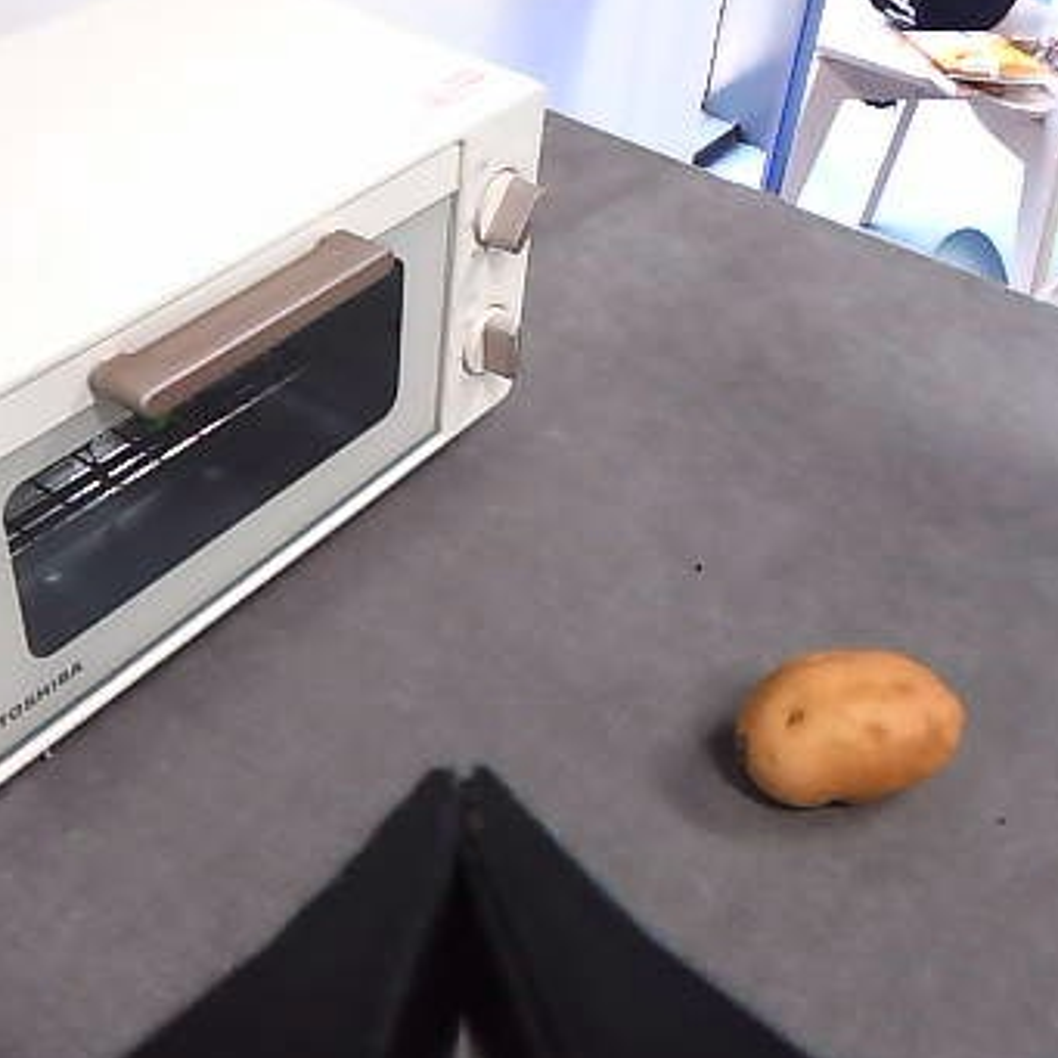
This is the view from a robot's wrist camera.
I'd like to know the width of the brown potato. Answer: 6.2 cm.
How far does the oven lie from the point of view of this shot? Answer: 47.1 cm.
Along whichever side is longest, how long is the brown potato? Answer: 9.6 cm.
